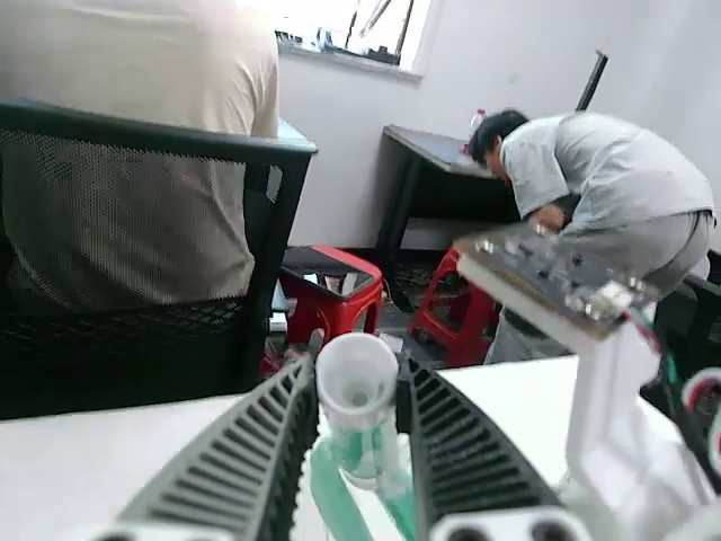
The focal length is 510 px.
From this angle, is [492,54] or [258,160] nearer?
[258,160]

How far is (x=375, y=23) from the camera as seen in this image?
6.779 ft

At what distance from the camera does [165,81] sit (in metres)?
0.652

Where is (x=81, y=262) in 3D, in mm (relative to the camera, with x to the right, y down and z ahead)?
(-354, -4, 678)

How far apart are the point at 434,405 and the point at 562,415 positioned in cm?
63.7

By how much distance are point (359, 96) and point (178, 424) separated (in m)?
1.903

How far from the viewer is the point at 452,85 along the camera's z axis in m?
2.273

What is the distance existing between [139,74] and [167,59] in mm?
41

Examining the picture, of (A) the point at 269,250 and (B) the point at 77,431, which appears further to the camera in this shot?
(A) the point at 269,250

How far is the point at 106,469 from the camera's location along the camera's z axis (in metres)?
0.416

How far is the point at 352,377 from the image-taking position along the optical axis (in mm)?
126

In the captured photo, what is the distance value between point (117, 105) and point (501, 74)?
2.071 meters

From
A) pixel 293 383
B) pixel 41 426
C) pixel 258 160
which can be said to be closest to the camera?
pixel 293 383

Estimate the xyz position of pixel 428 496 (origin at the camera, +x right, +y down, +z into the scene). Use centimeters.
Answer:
(1.3, 3.7, 8.3)

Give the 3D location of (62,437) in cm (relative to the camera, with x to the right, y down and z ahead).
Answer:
(-24.3, 14.6, 43.4)

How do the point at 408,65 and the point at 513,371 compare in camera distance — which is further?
the point at 408,65

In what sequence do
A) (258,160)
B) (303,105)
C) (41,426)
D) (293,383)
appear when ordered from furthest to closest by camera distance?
(303,105) > (258,160) > (41,426) > (293,383)

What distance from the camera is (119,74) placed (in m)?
0.625

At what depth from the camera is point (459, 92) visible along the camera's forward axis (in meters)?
2.305

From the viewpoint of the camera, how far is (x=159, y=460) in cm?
43.7

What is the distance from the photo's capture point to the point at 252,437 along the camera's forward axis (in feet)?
0.308

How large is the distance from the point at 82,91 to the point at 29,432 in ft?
1.283

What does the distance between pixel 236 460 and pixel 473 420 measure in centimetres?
4.4
